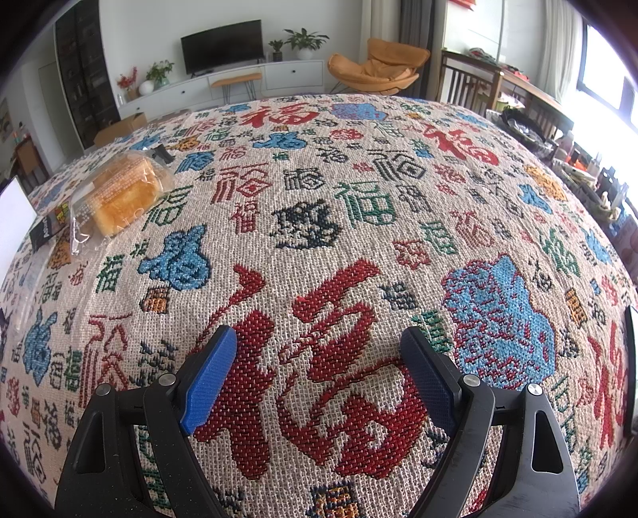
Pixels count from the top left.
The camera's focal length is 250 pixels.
point (x=470, y=418) z-depth ... 4.8 cm
est. distance point (x=211, y=75) to point (x=433, y=97) ... 215.3 cm
viewer distance to point (x=211, y=75) ... 177.2 cm
measured depth of point (x=483, y=174) ... 21.7 cm
point (x=256, y=152) depth (from camera) ... 23.3 cm
point (x=503, y=308) vs point (x=433, y=97) nearer ... point (x=503, y=308)
point (x=266, y=328) z-depth ... 12.0 cm
direct distance point (x=266, y=328)–point (x=256, y=152) ... 19.1 cm
